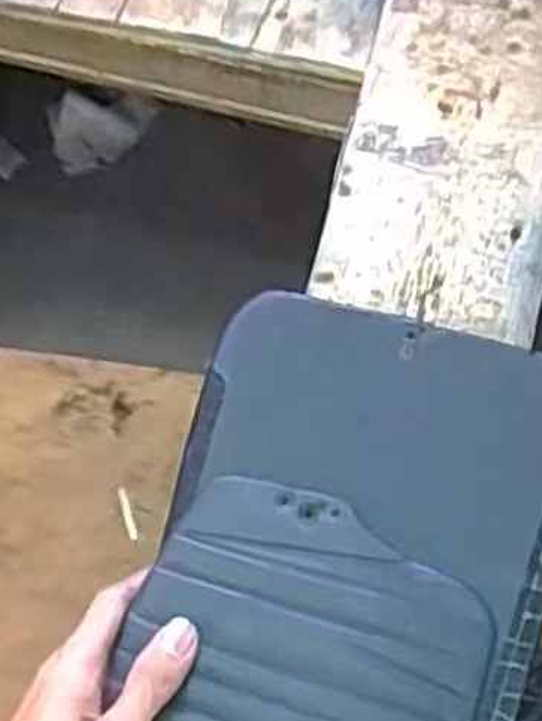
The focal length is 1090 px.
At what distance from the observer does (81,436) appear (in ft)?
4.966

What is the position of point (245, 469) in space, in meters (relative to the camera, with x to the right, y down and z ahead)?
(-0.013, 0.055, 0.550)

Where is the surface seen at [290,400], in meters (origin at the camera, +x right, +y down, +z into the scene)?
(0.010, 0.021, 0.563)

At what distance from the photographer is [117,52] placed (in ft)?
2.412

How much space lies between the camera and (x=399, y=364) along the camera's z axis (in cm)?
56.1

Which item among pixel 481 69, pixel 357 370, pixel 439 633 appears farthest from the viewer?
pixel 481 69

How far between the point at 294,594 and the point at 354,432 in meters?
0.090

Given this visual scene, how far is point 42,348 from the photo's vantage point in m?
1.551

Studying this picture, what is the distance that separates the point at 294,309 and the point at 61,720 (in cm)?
23.7

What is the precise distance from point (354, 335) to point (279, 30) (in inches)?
8.33

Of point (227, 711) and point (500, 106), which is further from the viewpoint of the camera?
point (500, 106)

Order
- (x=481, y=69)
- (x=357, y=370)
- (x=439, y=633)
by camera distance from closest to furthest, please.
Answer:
(x=439, y=633)
(x=357, y=370)
(x=481, y=69)

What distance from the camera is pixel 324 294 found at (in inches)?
23.25

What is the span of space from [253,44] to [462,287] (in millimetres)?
206

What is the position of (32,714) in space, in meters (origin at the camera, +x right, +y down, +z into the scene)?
(-0.104, 0.154, 0.472)

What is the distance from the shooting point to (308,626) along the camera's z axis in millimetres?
506

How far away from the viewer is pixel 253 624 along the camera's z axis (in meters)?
0.510

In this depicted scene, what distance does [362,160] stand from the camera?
0.614 meters

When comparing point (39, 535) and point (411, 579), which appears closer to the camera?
point (411, 579)

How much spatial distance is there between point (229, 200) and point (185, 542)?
102.8cm

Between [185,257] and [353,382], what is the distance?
39.03 inches

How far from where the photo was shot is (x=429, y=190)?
0.604 meters

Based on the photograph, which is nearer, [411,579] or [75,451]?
[411,579]
